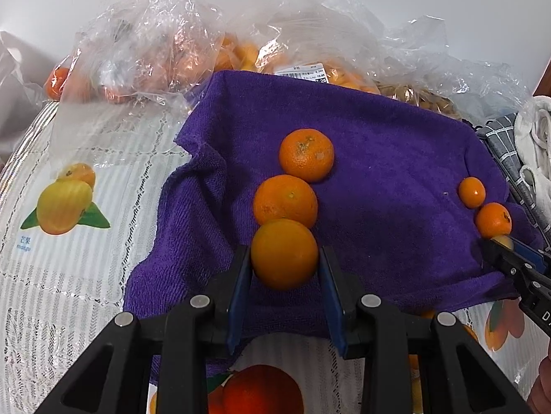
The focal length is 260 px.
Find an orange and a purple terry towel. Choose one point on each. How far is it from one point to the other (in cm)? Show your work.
Orange: pixel (305, 151), depth: about 17.6 cm
Purple terry towel: pixel (393, 217), depth: about 19.0 cm
Offset in the image plane: about 8.7 cm
Depth offset = 19.0 - 17.6 = 1.4 cm
Total distance = sqrt(offset in the image plane^2 + depth offset^2) = sqrt(8.7^2 + 1.4^2) = 8.8 cm
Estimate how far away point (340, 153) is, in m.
0.224
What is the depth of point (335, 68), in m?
0.276
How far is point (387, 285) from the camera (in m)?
0.154
